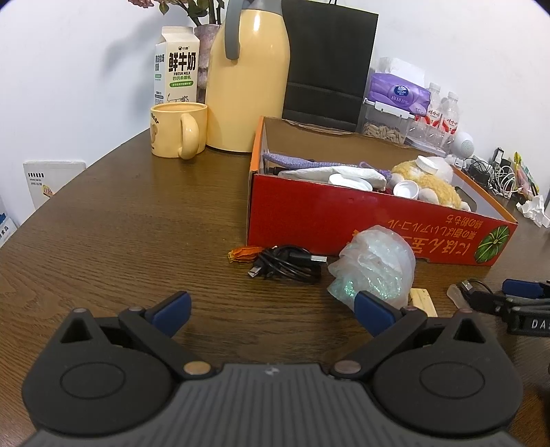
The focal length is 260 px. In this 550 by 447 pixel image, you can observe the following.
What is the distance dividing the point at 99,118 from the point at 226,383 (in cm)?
85.6

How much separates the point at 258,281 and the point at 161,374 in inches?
5.62

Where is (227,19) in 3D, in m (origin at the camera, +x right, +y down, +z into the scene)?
(-0.063, -0.291, 0.261)

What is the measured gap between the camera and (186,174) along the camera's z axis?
33.0 cm

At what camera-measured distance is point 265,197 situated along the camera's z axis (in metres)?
0.190

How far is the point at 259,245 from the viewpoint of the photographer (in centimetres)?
22.0

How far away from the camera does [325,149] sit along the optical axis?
1.286 ft

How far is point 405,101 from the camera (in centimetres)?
43.7

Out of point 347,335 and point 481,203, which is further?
point 481,203

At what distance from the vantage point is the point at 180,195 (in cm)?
28.5

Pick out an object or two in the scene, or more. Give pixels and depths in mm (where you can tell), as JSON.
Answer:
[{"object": "black USB cable", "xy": [285, 264]}, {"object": "crinkly plastic bag", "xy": [372, 266], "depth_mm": 150}, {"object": "small orange wrapper", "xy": [244, 254], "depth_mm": 204}, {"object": "red cardboard box", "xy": [343, 220], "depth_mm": 202}]

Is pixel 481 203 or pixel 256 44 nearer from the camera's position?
pixel 481 203

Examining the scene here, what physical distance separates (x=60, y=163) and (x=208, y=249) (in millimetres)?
899

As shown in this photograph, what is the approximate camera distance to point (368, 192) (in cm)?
18.6

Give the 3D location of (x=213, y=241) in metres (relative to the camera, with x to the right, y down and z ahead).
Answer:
(-0.053, 0.011, 0.225)

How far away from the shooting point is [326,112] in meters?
0.500

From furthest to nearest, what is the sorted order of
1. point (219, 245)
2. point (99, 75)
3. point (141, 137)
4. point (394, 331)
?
point (99, 75), point (141, 137), point (219, 245), point (394, 331)

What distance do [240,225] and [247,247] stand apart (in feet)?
0.138
